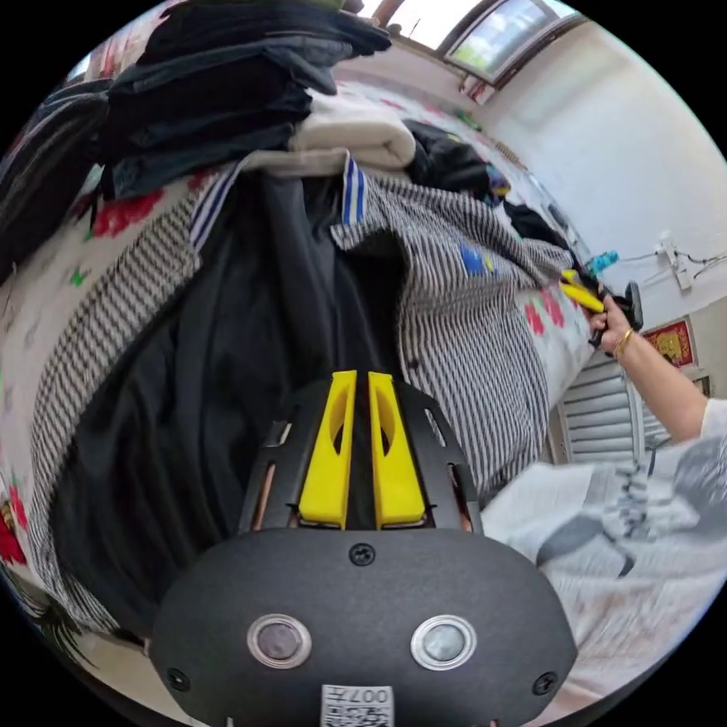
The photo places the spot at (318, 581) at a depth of 38 mm.
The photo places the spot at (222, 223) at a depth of 227 mm.
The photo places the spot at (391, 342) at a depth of 272 mm.
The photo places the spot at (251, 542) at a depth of 44 mm.
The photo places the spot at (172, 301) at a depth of 186 mm.
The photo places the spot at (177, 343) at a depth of 183 mm.
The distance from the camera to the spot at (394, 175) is 386 mm.
